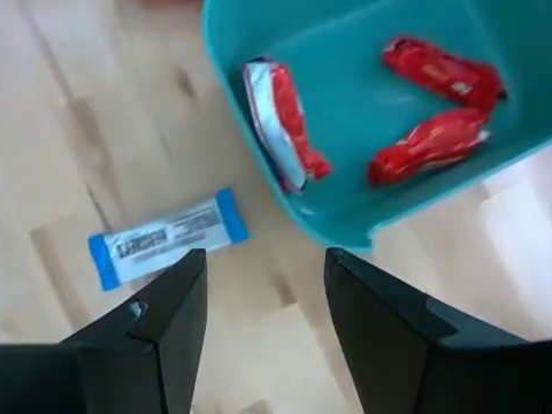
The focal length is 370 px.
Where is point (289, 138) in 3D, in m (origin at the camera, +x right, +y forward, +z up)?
(0.007, 0.215, 0.039)

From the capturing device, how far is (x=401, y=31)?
0.253 metres

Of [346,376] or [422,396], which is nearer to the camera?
[422,396]

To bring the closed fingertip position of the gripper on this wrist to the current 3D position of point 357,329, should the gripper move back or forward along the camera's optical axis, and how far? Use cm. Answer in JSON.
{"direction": "back", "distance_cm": 1.8}

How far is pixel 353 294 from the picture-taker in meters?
0.094

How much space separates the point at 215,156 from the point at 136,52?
0.085 meters

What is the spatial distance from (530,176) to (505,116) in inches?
1.77

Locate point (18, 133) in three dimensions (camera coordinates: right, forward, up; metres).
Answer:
(-0.160, 0.218, 0.046)

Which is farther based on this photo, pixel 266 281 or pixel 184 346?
pixel 266 281

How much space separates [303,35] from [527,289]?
0.721ft

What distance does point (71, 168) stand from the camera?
0.221 metres

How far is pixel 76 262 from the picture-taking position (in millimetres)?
218

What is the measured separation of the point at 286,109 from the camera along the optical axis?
221 millimetres

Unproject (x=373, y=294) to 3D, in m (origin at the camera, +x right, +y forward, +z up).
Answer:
(0.021, 0.083, -0.019)

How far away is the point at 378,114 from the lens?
24.8cm

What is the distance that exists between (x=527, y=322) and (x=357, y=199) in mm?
138

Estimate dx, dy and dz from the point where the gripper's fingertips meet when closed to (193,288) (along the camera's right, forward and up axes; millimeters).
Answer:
(-18, -31, 0)

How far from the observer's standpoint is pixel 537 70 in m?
0.242

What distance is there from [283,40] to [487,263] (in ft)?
0.639

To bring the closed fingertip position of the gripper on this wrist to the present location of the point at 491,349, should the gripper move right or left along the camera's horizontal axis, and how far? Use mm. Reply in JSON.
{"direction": "right", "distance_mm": 30}

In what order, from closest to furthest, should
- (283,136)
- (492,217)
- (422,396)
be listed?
(422,396), (283,136), (492,217)

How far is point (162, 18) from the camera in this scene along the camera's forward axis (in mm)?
235

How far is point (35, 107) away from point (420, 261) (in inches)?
10.37

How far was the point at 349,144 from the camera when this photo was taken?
0.802ft

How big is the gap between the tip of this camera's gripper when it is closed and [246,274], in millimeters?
127

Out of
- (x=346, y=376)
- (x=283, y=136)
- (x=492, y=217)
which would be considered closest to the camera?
(x=283, y=136)
